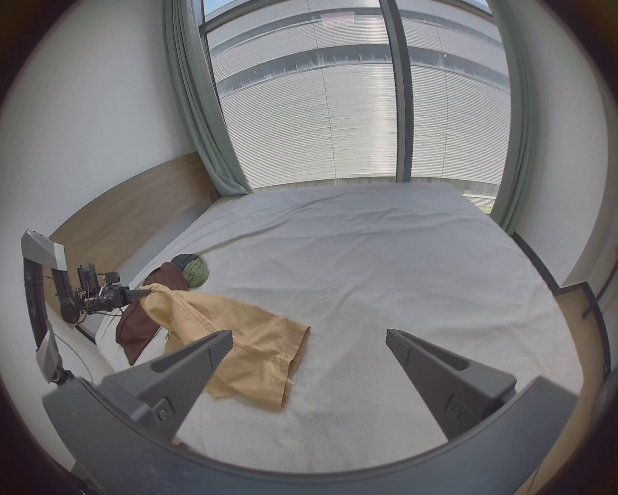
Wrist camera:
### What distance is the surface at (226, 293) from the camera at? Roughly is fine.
Its depth is about 20 in.

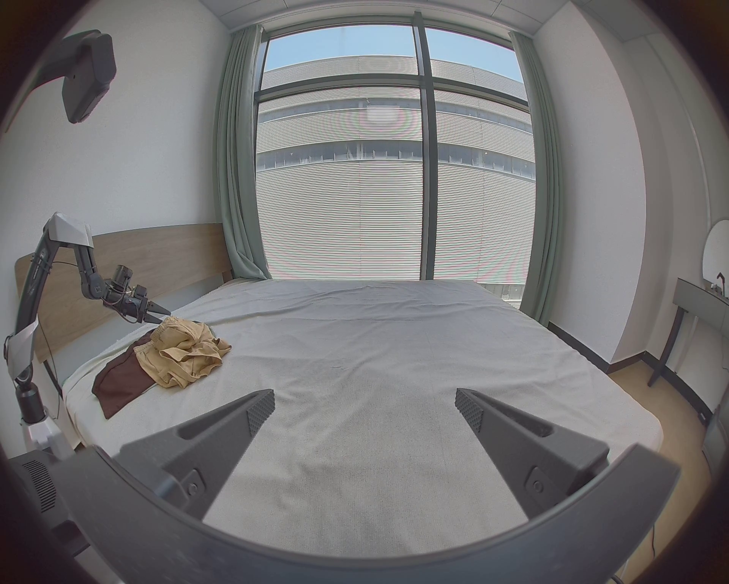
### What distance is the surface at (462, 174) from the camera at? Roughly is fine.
Its depth is about 48 in.

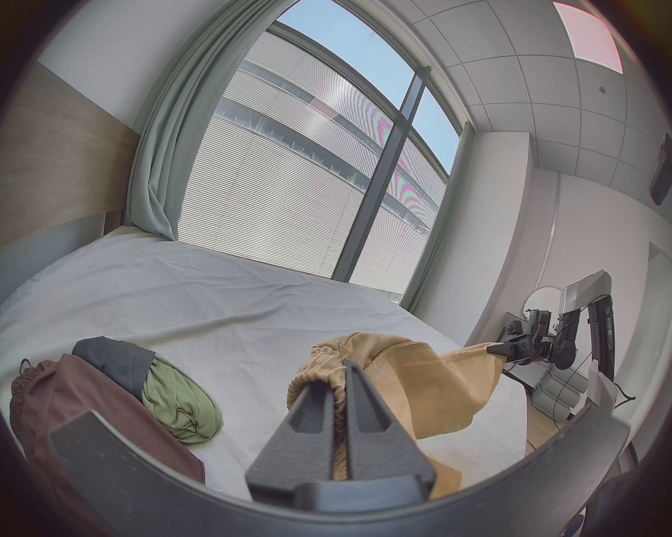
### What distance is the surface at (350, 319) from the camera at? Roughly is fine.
Its depth is about 32 in.

